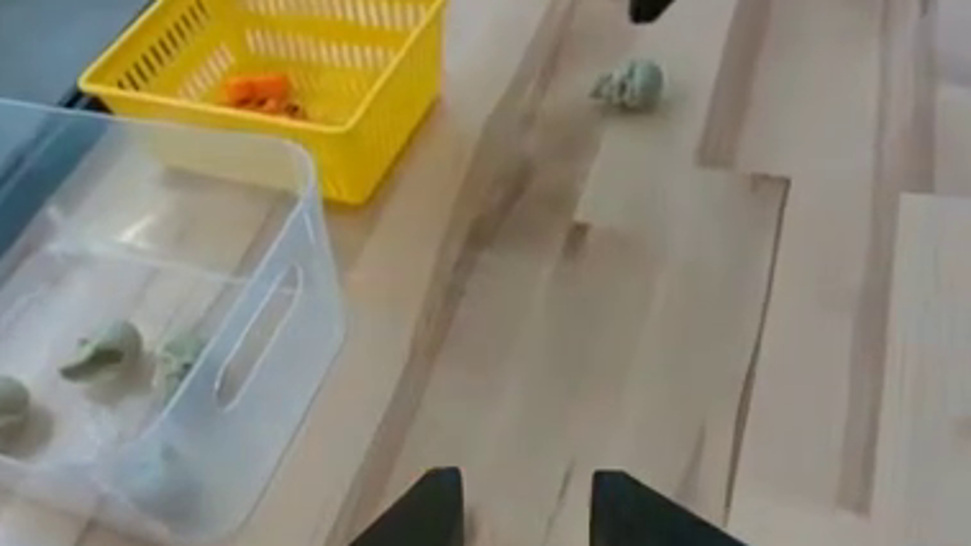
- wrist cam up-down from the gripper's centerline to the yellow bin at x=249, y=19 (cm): 8 up
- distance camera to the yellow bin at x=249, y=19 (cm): 46
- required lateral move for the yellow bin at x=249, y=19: left
